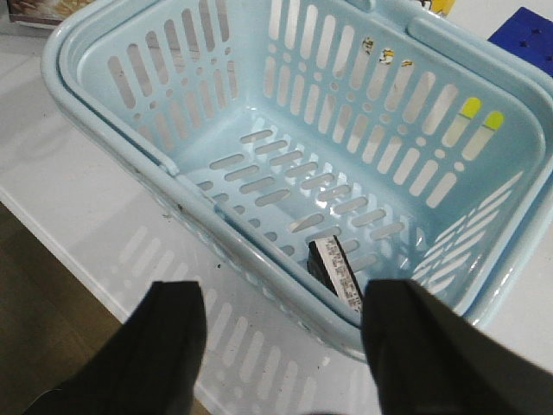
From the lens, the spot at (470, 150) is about 344 millimetres away.
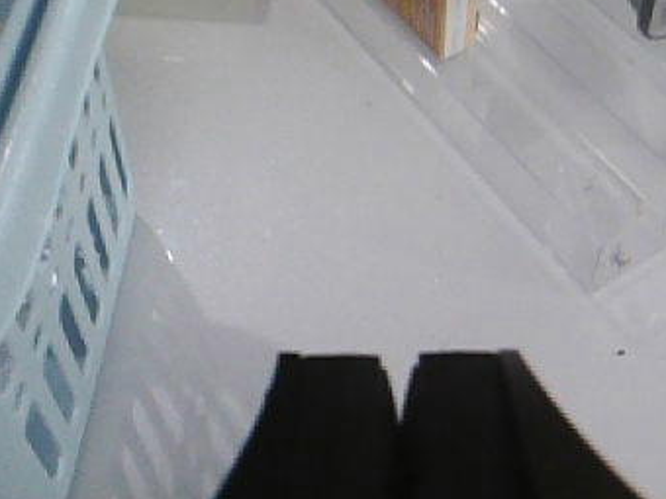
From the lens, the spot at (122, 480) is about 371 millimetres away.
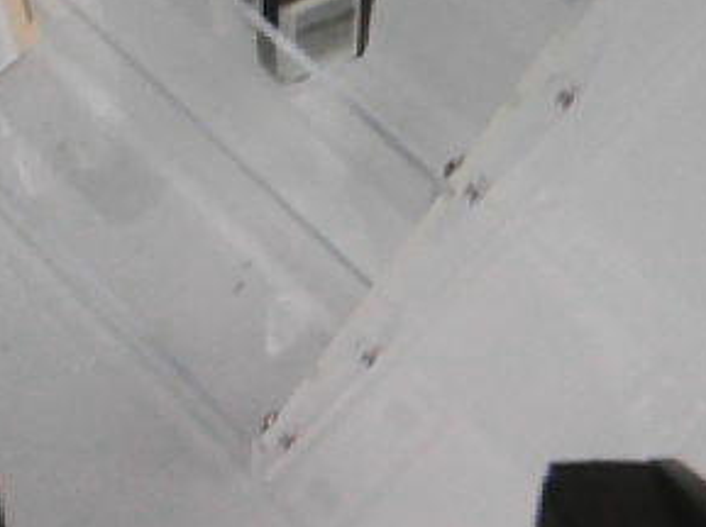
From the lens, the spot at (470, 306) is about 348 millimetres away.
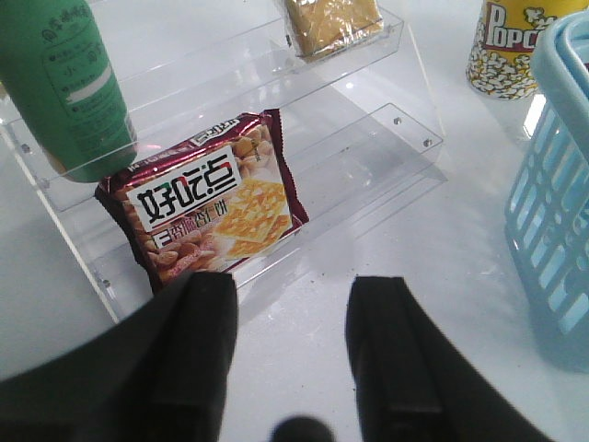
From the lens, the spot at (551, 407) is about 330 millimetres away.
